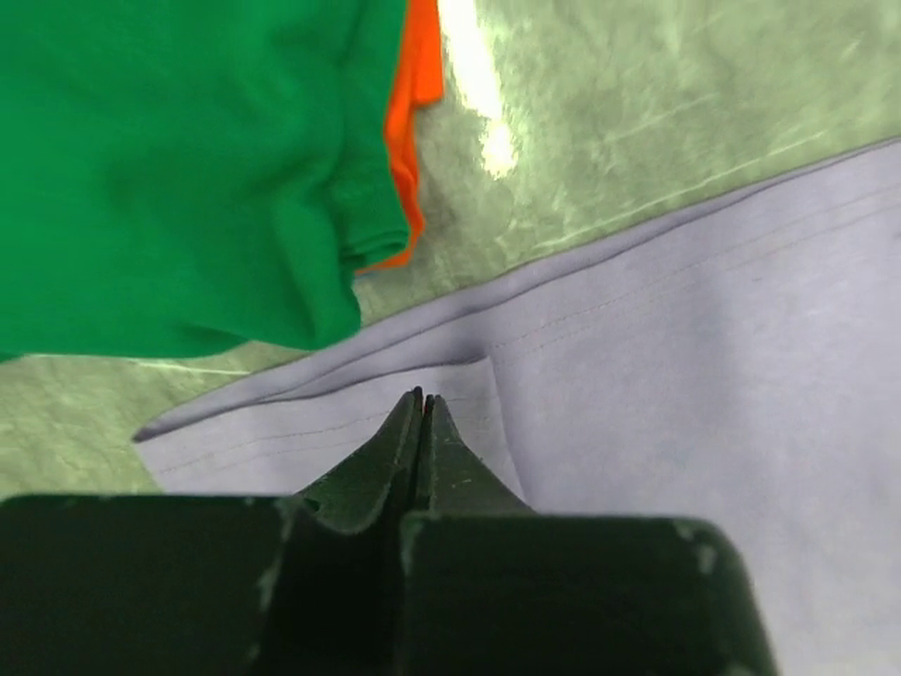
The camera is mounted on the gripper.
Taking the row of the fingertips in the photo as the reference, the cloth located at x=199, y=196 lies above it.
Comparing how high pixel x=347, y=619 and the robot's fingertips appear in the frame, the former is lower.
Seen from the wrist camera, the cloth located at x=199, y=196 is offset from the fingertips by 4.1 cm left.
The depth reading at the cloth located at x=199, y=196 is 10.2 cm.
